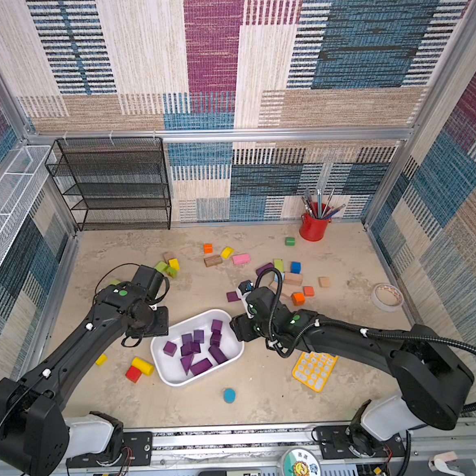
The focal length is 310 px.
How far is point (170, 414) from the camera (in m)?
0.804
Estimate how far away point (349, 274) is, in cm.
107.9
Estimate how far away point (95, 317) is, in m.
0.534
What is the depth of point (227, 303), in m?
1.015
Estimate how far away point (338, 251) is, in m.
1.143
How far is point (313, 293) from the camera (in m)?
1.024
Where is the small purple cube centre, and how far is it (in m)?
(169, 349), 0.896 m
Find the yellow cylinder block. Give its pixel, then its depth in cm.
(146, 368), 86.0 cm
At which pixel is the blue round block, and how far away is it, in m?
(230, 395), 0.813 m
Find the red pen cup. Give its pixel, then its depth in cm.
(313, 230), 116.8 cm
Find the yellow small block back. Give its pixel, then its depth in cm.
(228, 251), 114.1 cm
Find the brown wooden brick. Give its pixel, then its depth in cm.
(212, 260), 110.6 cm
